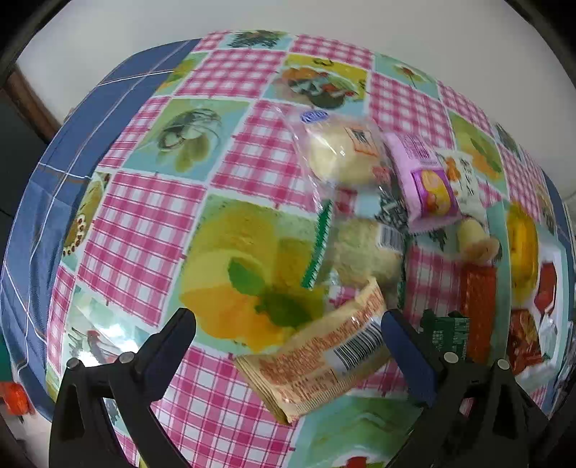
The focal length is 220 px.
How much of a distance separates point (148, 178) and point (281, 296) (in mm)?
170

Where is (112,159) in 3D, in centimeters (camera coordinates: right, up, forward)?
(-21.0, 10.6, 18.9)

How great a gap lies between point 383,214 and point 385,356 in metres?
0.118

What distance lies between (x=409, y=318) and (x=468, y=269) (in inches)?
3.04

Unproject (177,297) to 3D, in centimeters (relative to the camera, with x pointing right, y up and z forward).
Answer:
(-8.4, -3.8, 15.4)

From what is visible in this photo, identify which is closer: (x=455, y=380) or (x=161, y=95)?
(x=455, y=380)

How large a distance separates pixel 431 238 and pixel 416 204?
4.5cm

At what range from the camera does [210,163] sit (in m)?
0.186

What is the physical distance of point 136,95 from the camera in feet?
0.743

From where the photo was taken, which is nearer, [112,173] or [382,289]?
[382,289]

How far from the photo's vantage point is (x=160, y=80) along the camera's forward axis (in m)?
0.234

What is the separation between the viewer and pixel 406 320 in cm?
9.0

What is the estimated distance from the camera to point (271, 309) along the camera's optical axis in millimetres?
155

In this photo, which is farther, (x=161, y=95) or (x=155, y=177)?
(x=161, y=95)

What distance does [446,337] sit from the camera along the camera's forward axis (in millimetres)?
120

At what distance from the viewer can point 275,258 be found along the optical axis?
16.5 cm

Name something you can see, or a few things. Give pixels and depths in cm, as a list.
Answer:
- beige wafer packet [317,356]: 11.2 cm

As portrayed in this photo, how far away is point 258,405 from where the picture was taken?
13.1 cm
